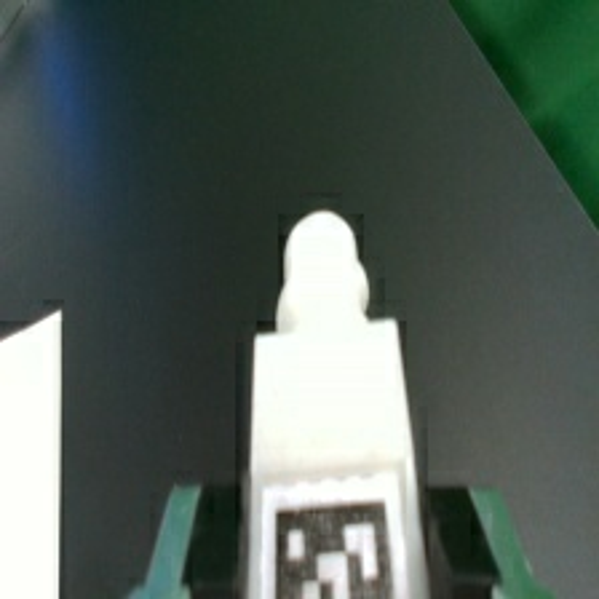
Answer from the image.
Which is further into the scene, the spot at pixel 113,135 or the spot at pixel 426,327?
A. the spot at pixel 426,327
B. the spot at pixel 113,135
B. the spot at pixel 113,135

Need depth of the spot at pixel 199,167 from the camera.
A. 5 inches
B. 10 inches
B. 10 inches

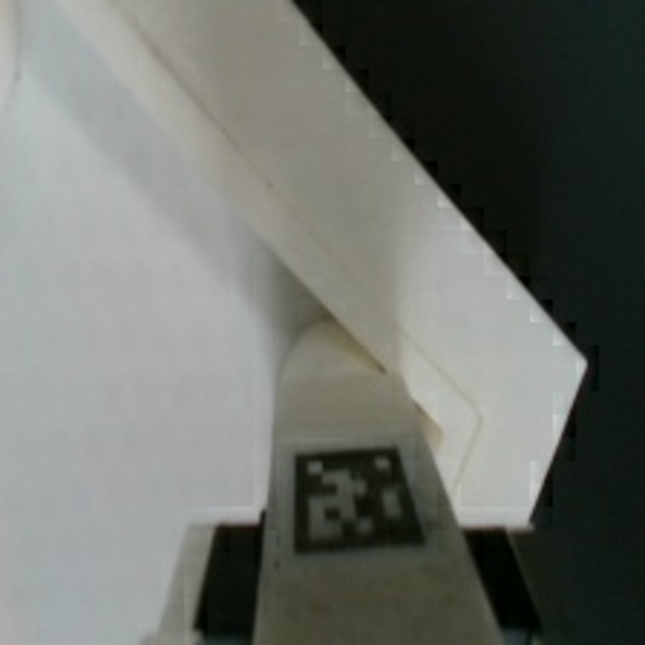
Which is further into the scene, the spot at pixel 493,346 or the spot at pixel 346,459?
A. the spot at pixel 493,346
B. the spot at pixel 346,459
A. the spot at pixel 493,346

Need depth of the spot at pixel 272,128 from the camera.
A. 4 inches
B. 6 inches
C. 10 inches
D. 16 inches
A. 4 inches

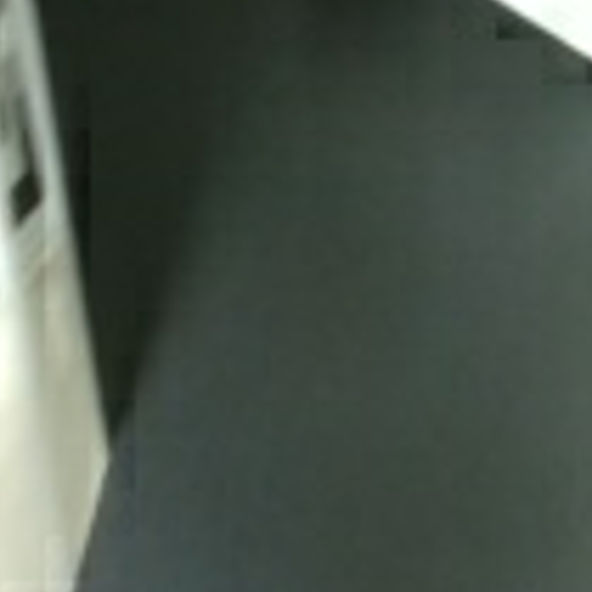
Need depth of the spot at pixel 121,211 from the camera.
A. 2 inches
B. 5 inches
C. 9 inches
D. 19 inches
B. 5 inches

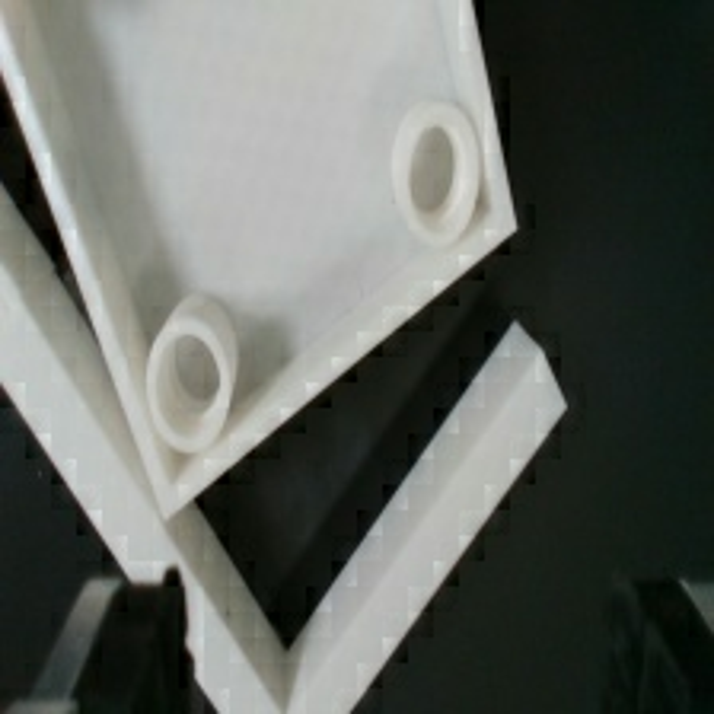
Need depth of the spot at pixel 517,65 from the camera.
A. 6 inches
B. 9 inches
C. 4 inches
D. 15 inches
B. 9 inches

